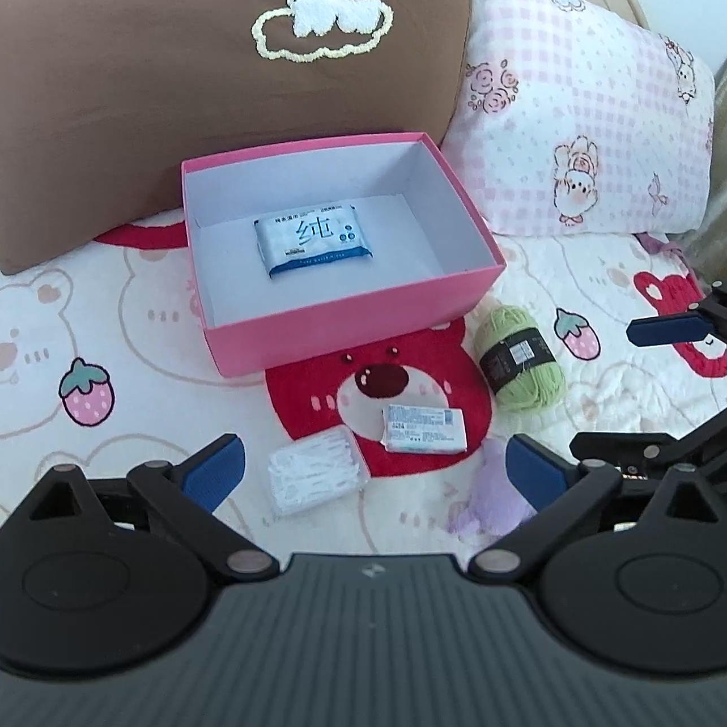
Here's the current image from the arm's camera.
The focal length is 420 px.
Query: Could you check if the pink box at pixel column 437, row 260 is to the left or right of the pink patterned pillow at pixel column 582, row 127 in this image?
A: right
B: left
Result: B
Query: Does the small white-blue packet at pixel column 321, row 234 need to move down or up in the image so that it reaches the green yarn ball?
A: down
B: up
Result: A
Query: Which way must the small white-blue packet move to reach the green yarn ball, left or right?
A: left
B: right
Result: B
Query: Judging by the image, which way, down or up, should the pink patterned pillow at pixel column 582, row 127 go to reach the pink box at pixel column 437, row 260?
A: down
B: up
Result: A
